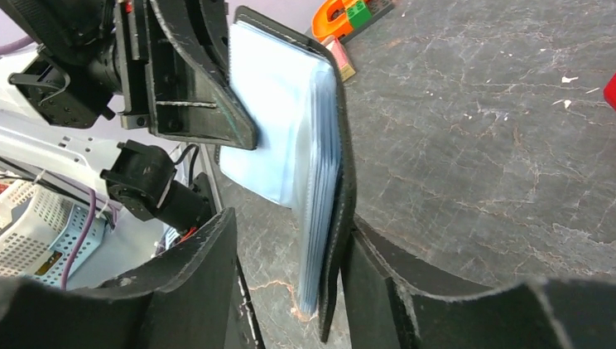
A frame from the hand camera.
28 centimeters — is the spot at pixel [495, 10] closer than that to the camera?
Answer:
No
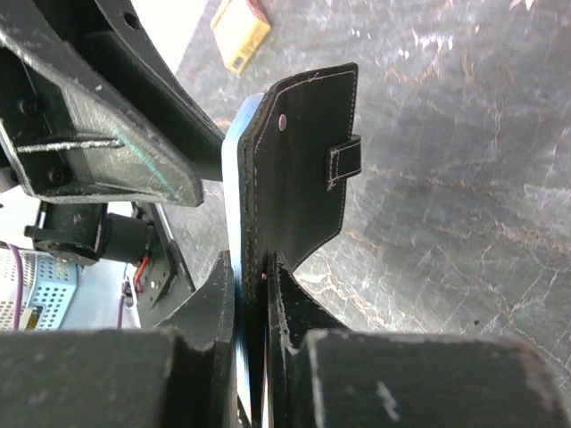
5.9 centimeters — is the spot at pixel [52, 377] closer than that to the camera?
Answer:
Yes
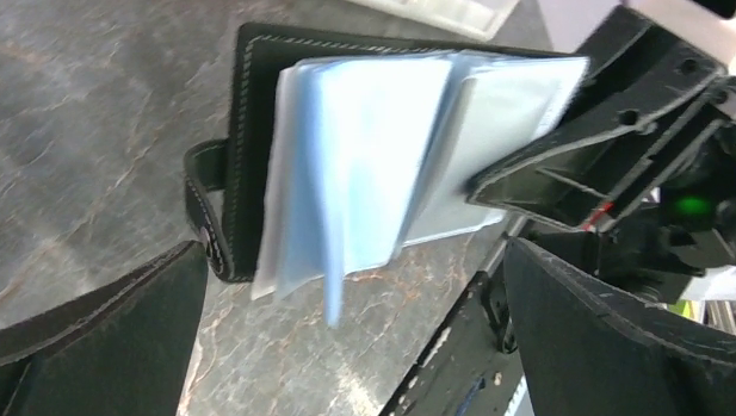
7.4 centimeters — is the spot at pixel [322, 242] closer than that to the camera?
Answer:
No
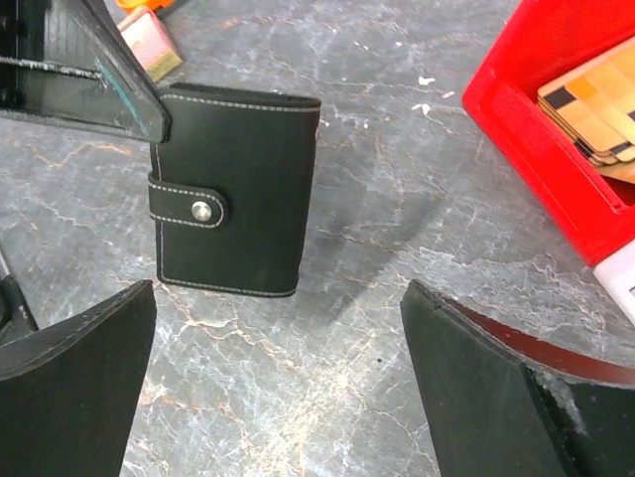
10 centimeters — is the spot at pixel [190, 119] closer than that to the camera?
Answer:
No
